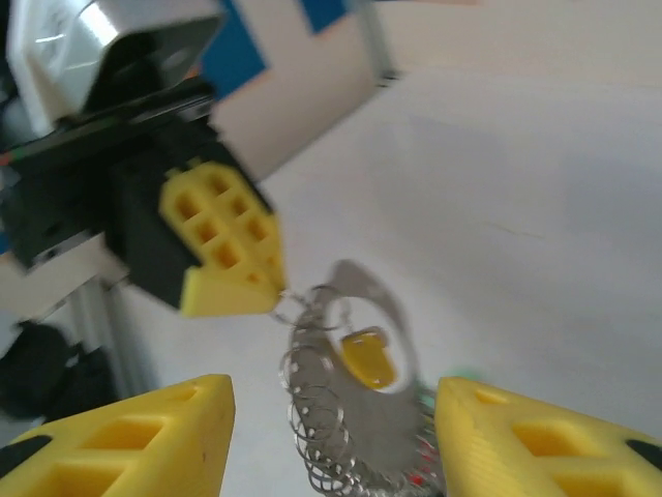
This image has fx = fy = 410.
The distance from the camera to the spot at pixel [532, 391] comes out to 32.8 centimetres.
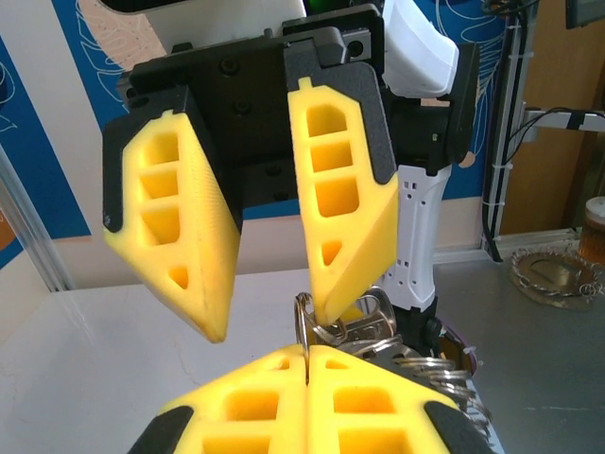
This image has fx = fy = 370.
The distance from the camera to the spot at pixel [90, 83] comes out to 69.2 centimetres.
